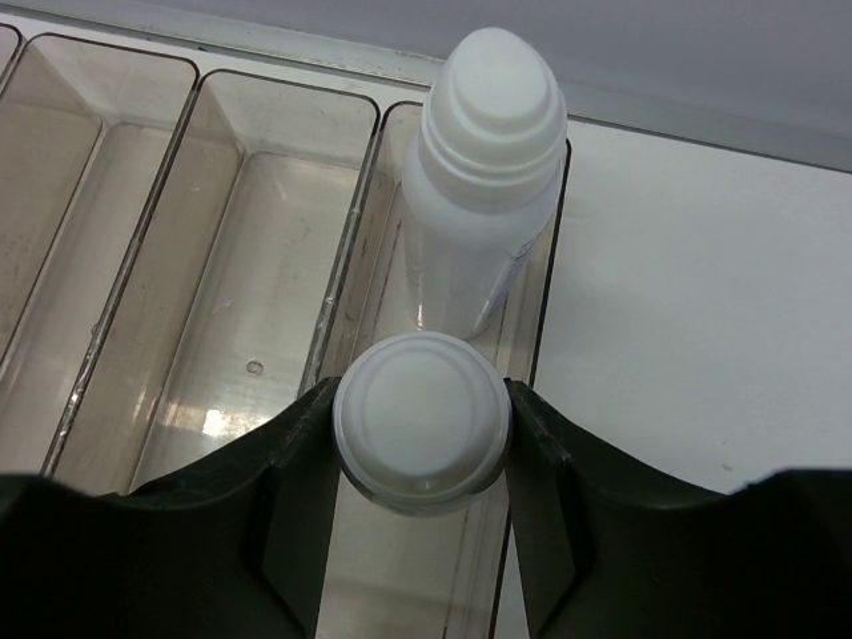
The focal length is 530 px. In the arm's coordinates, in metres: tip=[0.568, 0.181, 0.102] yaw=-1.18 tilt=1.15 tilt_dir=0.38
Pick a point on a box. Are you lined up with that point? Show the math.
Box: pixel (203, 85)
Spot straight below the gripper: (421, 390)
Gap right in the picture ≈ -0.092 m
Gap up in the picture ≈ 0.134 m
Picture right, in the arm's axes = (cos(yaw), sin(yaw)) = (cos(-1.18), sin(-1.18)) = (0.381, -0.925)
Picture up, in the arm's axes = (-sin(yaw), cos(yaw)) = (0.925, 0.381)
Move = gap right × picture right + gap up × picture up = -0.092 × (0.381, -0.925) + 0.134 × (0.925, 0.381) = (0.089, 0.136) m
Target = tip + move = (0.568, 0.181) + (0.089, 0.136) = (0.657, 0.317) m
Distance to move = √(0.089² + 0.136²) = 0.163 m
Lined up (within 0.02 m)? 0.163 ≥ 0.02, so no
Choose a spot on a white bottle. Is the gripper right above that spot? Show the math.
White bottle: pixel (421, 420)
Spot straight below the gripper: (421, 390)
Gap right in the picture ≈ 0.000 m
Gap up in the picture ≈ -0.012 m
Picture right, in the arm's axes = (cos(yaw), sin(yaw)) = (cos(-1.18), sin(-1.18)) = (0.381, -0.925)
Picture up, in the arm's axes = (-sin(yaw), cos(yaw)) = (0.925, 0.381)
Move = gap right × picture right + gap up × picture up = 0.000 × (0.381, -0.925) + (-0.012) × (0.925, 0.381) = (-0.011, -0.005) m
Target = tip + move = (0.568, 0.181) + (-0.011, -0.005) = (0.557, 0.176) m
Distance to move = √((-0.011)² + (-0.005)²) = 0.012 m
Lined up (within 0.02 m)? 0.012 < 0.02, so yes
